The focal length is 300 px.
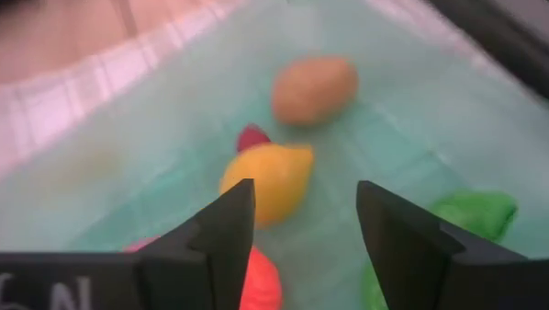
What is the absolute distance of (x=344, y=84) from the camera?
17.8 centimetres

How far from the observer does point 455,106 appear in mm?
199

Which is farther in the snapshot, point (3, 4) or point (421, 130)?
point (3, 4)

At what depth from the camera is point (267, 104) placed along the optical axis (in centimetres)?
22.1

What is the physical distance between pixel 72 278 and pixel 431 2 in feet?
0.94

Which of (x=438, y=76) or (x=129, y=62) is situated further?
(x=129, y=62)

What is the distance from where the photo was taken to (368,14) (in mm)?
252

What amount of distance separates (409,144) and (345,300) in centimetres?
10.6

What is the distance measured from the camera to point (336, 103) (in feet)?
0.58

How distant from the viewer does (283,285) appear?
0.563 ft

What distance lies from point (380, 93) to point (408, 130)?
0.03 metres

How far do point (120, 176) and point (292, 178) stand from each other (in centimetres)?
13.8

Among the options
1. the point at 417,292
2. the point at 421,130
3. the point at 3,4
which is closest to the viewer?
the point at 417,292

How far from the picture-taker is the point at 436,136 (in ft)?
0.63

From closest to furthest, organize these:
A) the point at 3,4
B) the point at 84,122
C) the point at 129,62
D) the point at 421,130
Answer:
the point at 421,130 → the point at 84,122 → the point at 129,62 → the point at 3,4

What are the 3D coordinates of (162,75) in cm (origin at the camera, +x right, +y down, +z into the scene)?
(-9.5, -6.7, 25.2)

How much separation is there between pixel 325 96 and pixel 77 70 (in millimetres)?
228

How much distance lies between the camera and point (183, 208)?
0.20 m

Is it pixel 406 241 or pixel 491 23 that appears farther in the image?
pixel 491 23

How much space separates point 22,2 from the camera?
325 mm

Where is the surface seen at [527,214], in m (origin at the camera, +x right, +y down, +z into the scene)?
(0.142, 0.034, 0.164)

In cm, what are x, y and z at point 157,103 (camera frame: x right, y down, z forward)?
(-9.5, -4.2, 24.2)

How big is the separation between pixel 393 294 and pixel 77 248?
202mm
